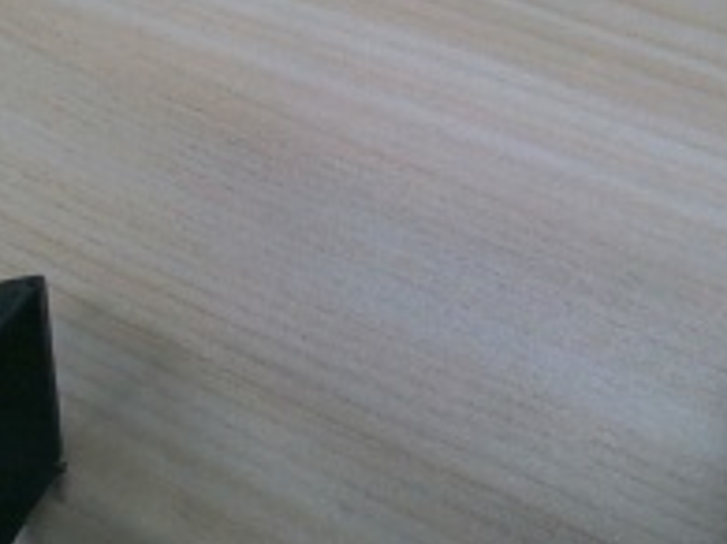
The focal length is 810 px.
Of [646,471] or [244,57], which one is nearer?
[646,471]

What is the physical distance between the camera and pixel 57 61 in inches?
4.97

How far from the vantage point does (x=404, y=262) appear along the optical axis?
11.2 centimetres

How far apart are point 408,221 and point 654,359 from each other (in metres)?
0.04

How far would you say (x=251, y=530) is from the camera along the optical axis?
9.9 centimetres

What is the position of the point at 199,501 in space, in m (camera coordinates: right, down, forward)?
(-0.020, 0.028, 0.100)

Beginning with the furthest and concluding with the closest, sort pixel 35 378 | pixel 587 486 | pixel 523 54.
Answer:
pixel 523 54 > pixel 587 486 > pixel 35 378

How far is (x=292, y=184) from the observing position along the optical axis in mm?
117

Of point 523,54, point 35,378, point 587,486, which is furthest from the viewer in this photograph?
point 523,54

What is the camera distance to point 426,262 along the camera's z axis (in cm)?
11.3

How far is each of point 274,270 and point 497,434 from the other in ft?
0.12

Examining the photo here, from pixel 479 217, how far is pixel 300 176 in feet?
0.09

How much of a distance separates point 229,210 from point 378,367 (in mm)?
31

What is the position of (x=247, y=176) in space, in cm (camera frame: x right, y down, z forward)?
(-1.7, -1.4, 11.8)

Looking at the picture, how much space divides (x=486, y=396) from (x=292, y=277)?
0.03 meters

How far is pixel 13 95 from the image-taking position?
12.4cm

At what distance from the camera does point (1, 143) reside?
120 mm

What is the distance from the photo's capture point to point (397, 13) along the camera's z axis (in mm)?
130

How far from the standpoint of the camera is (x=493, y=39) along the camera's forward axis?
127 millimetres

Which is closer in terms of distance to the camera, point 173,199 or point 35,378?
point 35,378

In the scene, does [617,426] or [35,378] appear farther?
[617,426]

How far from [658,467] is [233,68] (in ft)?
0.27

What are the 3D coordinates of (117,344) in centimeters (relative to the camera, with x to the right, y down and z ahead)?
(-3.3, 1.0, 10.8)
